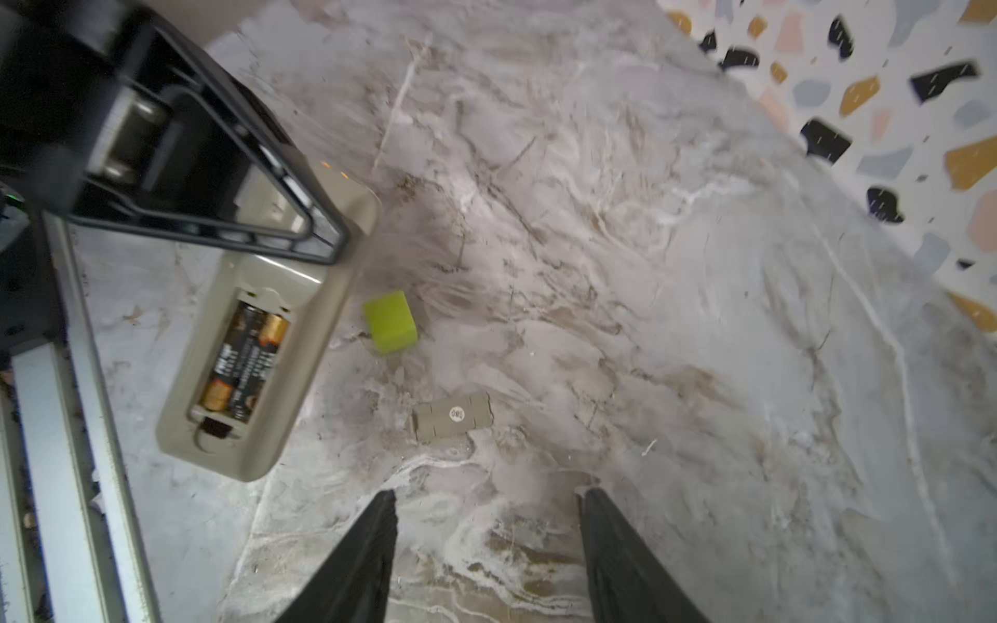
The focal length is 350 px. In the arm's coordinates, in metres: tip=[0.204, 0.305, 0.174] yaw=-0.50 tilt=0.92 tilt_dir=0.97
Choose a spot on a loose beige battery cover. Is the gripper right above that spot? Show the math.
Loose beige battery cover: at (453, 415)
Where the gripper would land: (457, 495)
Gap right in the picture: about -0.005 m
Gap up in the picture: about 0.049 m
Picture right, in the arm's axes = (cos(yaw), sin(yaw)) = (cos(-0.50), sin(-0.50)) = (0.878, -0.479)
Picture up, in the arm's axes = (-sin(yaw), cos(yaw)) = (0.479, 0.878)
Move = gap right * picture right + gap up * picture up = -0.005 * (0.878, -0.479) + 0.049 * (0.479, 0.878) = (0.019, 0.045) m
Goal = tip + move = (0.204, 0.305) + (0.019, 0.045) = (0.223, 0.350) m
Distance to move = sqrt(0.019^2 + 0.045^2) = 0.049 m
Lined up (within 0.02 m)? 0.049 >= 0.02, so no
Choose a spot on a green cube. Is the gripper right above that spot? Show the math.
Green cube: at (389, 322)
Where the gripper would land: (457, 495)
Gap right in the picture: about -0.051 m
Gap up in the picture: about 0.102 m
Picture right, in the arm's axes = (cos(yaw), sin(yaw)) = (cos(-0.50), sin(-0.50)) = (0.878, -0.479)
Picture up, in the arm's axes = (-sin(yaw), cos(yaw)) = (0.479, 0.878)
Move = gap right * picture right + gap up * picture up = -0.051 * (0.878, -0.479) + 0.102 * (0.479, 0.878) = (0.004, 0.114) m
Goal = tip + move = (0.204, 0.305) + (0.004, 0.114) = (0.208, 0.419) m
Distance to move = sqrt(0.004^2 + 0.114^2) = 0.114 m
Lined up (within 0.02 m)? 0.114 >= 0.02, so no
